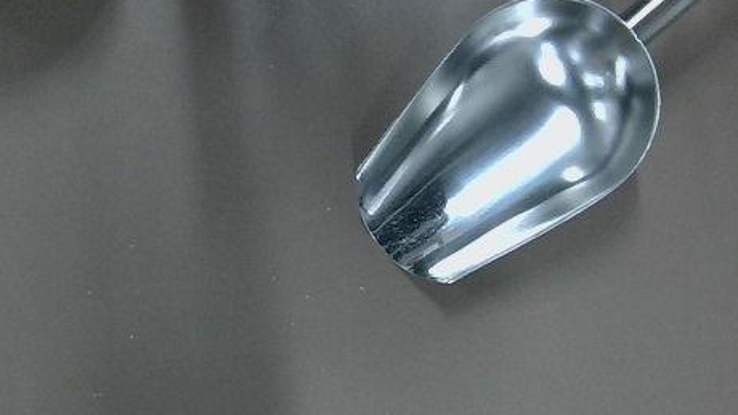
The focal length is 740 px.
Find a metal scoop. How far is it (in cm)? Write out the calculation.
Position in the image: (515, 138)
Edge pixels: (520, 0), (654, 134)
Size in the image = √((654 - 520)² + (134 - 0)²) = 190 px
Real size ≈ 8.4 cm
Depth = focal length · real size / size in the image = 740 · 8.4 / 190 = 32.7 cm
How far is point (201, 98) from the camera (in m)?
0.37
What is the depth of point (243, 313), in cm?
36.0
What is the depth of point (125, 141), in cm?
36.7
